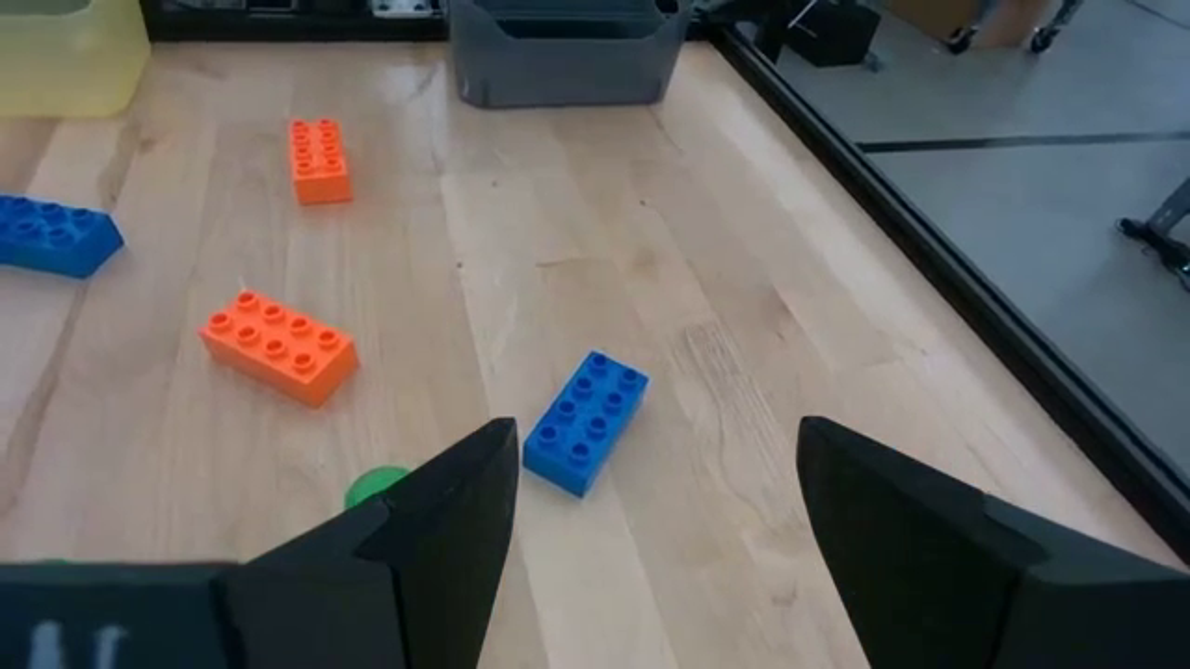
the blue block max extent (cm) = 6.5
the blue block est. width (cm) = 3.2
